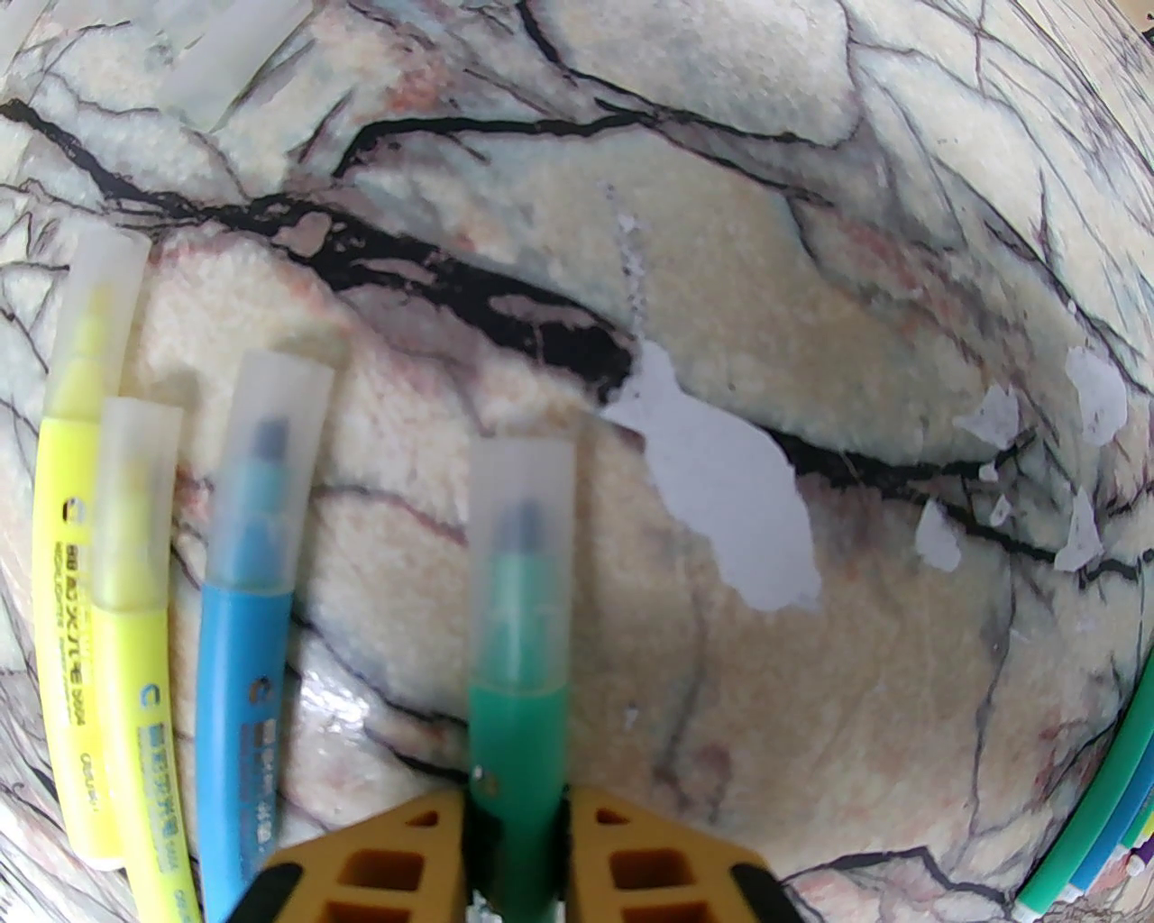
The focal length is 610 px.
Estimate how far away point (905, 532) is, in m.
0.093
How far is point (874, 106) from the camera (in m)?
0.094
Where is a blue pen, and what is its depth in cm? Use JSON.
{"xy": [282, 392], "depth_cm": 8.6}
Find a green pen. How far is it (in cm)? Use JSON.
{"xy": [523, 479], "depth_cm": 8.6}
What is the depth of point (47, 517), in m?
0.081
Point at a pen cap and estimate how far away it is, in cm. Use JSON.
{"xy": [138, 431], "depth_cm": 8.5}
